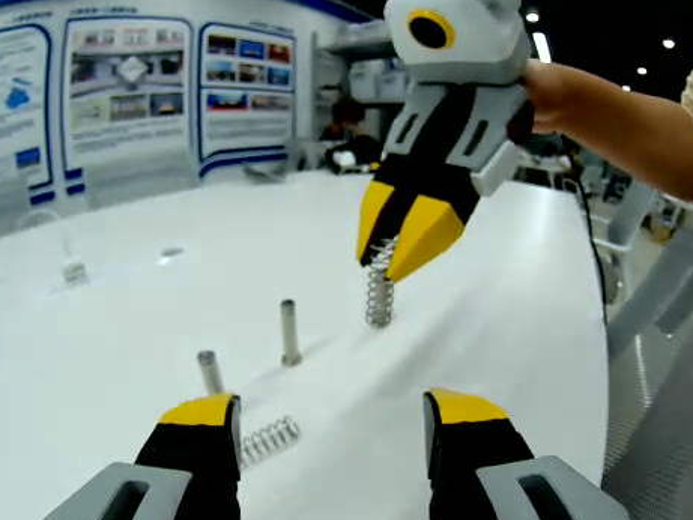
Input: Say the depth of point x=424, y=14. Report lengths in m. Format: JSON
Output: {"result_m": 0.124}
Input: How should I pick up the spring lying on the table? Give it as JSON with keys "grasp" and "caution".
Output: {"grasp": "close the fingers gently across the coil, around the middle of its length", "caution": "use light force so the coil doesn't deform or slip out"}
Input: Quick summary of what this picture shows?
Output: A wrist-view shot of a white table with metal pins and a spring on it, while another yellow-tipped gripper, with someone's arm behind it, holds a second spring above the table, and posters line the wall behind.
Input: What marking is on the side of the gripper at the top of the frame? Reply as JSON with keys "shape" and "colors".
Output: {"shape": "round, ring around a dark center", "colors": ["yellow", "black"]}
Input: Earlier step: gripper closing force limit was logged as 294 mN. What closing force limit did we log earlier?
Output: 294 mN
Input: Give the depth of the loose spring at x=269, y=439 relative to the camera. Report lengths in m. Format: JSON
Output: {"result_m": 0.180}
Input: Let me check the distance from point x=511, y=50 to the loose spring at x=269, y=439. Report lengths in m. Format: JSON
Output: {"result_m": 0.271}
